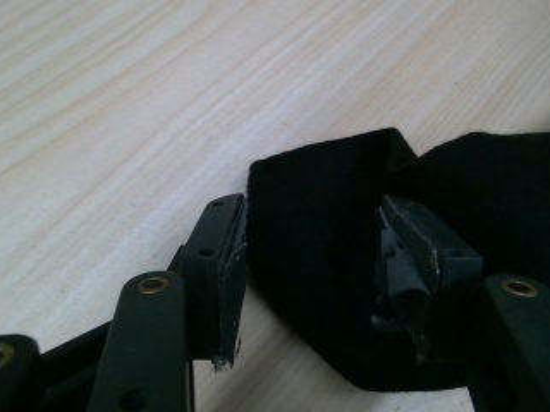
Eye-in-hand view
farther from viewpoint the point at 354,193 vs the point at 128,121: The point at 128,121
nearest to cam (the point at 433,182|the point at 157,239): The point at 433,182
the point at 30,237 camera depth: 118 mm
